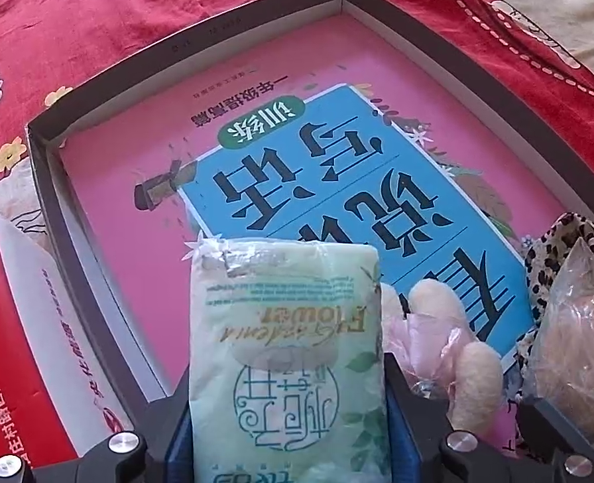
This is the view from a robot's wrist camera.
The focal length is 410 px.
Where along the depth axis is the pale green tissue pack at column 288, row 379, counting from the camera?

9.0 centimeters

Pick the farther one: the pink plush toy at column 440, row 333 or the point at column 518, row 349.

the point at column 518, row 349

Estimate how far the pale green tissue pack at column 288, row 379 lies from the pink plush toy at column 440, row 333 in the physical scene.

6.8 centimeters

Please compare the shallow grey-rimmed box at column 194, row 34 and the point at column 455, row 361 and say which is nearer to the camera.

the point at column 455, row 361

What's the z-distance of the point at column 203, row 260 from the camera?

10.4 centimeters

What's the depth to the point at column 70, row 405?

8.9 centimeters

